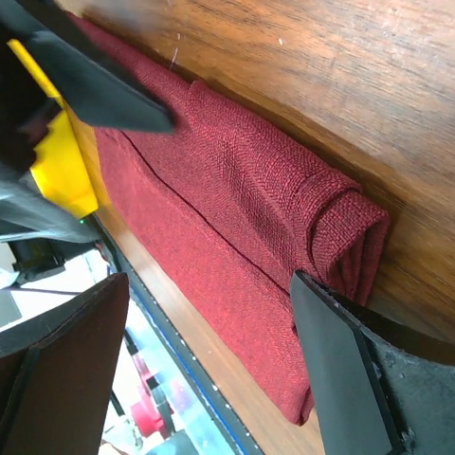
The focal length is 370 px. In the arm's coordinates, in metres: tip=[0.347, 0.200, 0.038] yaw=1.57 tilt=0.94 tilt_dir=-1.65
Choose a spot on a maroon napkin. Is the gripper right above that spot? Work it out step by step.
Maroon napkin: pixel (235, 208)
Where the gripper would land: (262, 247)
Offset right in the picture: about -0.020 m
Offset up in the picture: about 0.008 m
Picture right, in the arm's axes = (cos(yaw), sin(yaw)) = (cos(1.57), sin(1.57)) = (0.001, 1.000)
Picture up, in the arm's axes = (-sin(yaw), cos(yaw)) = (-1.000, 0.001)
Move = offset right * picture right + offset up * picture up = -0.020 * (0.001, 1.000) + 0.008 * (-1.000, 0.001) = (-0.008, -0.020) m
New position = tip + move = (0.347, 0.200) + (-0.008, -0.020) = (0.339, 0.180) m
Length of the move = sqrt((-0.008)^2 + (-0.020)^2) = 0.022 m
Lined up (within 0.02 m)? 0.022 >= 0.02, so no
